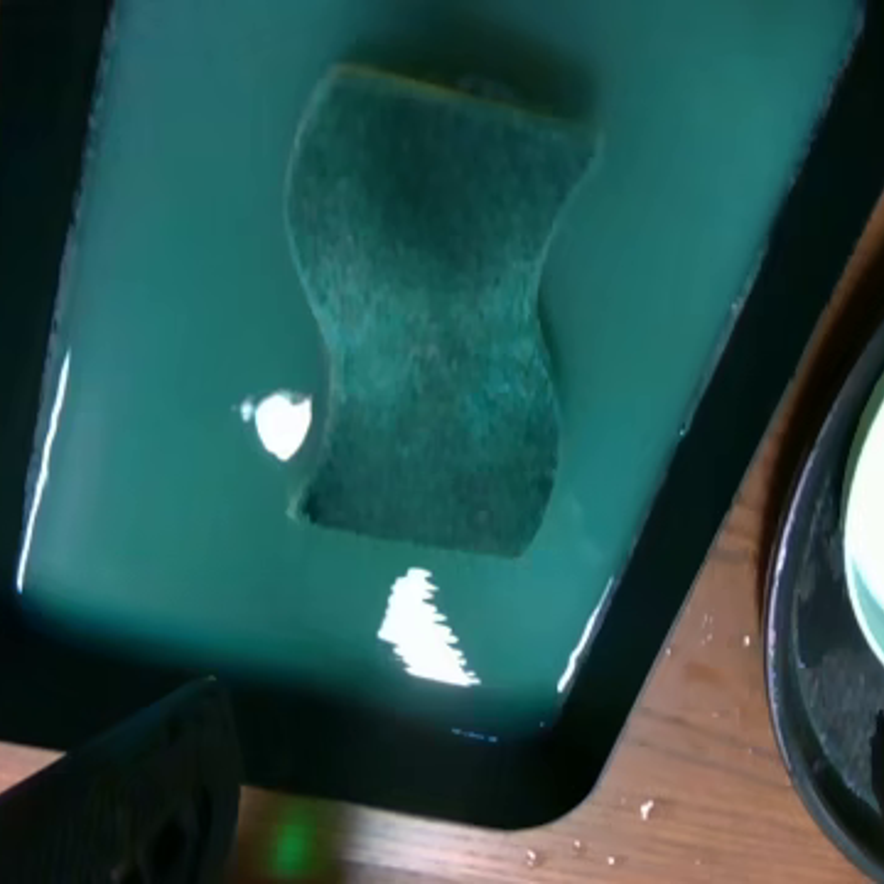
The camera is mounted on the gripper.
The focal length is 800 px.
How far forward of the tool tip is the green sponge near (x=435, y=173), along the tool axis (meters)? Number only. 0.129
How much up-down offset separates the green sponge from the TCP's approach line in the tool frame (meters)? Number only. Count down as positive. -0.046
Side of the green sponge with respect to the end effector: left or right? left
